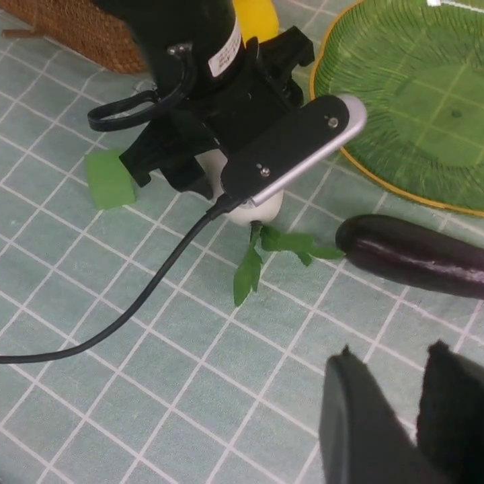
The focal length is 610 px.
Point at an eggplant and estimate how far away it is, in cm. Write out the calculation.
Position in the image: (396, 249)
Opposite edges: (445, 293), (463, 241)
Size in the image = sqrt((463 - 445)^2 + (293 - 241)^2) = 55 px
Real size ≈ 3.9 cm
Distance = focal length * real size / size in the image = 610 * 3.9 / 55 = 43.3 cm
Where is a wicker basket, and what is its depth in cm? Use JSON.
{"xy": [70, 21], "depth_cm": 56.6}
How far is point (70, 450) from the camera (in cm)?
43.2
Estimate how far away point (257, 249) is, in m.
0.49
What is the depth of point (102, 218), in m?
0.52
